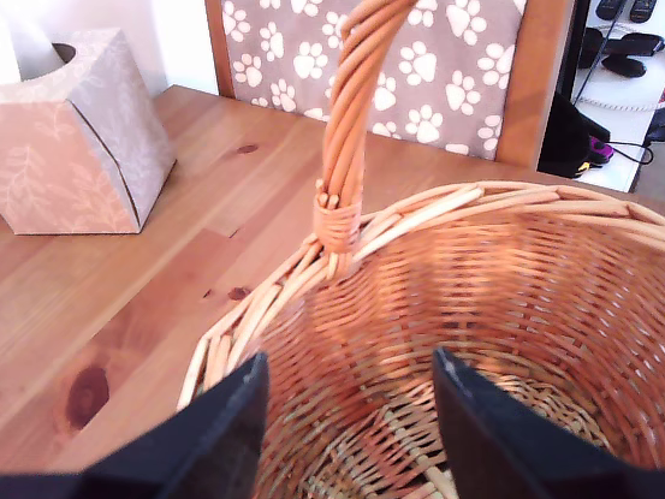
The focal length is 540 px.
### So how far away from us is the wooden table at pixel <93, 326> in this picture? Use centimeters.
40.5 cm

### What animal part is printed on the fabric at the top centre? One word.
Paws

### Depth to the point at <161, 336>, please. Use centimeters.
38.7 cm

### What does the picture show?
A robot gripper is held over an empty wicker basket on a wooden surface, with a tissue box and paw-print fabric behind it.

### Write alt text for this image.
A gripper reaches into a woven basket with a tall handle.

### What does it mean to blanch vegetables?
Boil briefly, then cool in ice water

